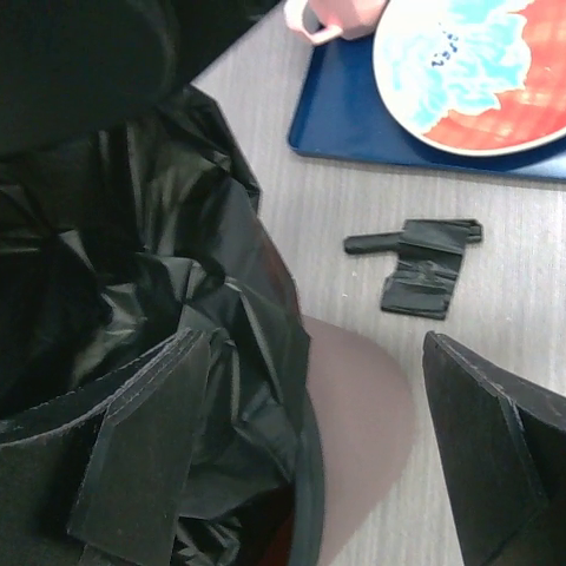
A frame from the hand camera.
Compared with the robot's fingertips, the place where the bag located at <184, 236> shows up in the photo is higher.
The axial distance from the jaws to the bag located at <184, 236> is 51mm.
